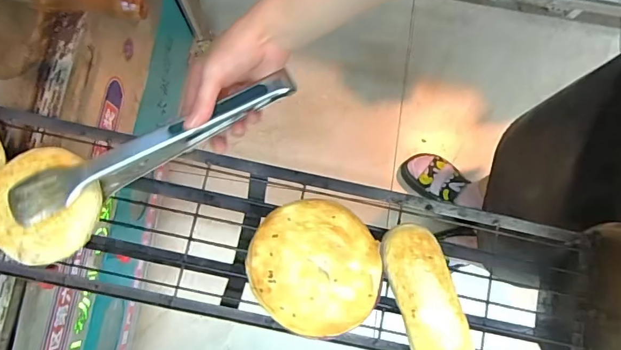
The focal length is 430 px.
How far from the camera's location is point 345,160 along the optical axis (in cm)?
113.2

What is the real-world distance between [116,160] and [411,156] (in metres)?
0.863

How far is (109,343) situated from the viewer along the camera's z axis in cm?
80.3

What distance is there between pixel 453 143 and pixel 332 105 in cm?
33.8

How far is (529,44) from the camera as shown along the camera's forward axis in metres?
1.188

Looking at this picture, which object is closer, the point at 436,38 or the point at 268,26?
the point at 268,26

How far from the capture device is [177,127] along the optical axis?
39.5cm

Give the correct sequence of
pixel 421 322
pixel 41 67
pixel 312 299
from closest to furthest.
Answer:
1. pixel 312 299
2. pixel 421 322
3. pixel 41 67

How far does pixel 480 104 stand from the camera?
3.792 feet

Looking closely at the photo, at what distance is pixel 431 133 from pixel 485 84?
0.202 metres

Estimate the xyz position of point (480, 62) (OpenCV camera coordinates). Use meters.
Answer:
(0.468, -0.309, 1.176)

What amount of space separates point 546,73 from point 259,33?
1.047m

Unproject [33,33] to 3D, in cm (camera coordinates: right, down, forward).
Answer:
(-34.2, -17.5, 52.7)

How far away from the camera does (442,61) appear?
1.185 m

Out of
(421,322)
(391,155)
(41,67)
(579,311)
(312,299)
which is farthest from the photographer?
(391,155)

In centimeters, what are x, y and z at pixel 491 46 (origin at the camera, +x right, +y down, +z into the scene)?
(50.2, -35.6, 118.7)

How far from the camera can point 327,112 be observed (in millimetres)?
1165

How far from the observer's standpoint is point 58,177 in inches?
15.43

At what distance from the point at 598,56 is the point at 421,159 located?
0.577 meters

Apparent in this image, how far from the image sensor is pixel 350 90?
3.865 ft

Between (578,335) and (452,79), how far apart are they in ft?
2.823

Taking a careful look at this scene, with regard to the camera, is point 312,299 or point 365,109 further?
point 365,109

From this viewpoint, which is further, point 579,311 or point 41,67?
point 41,67
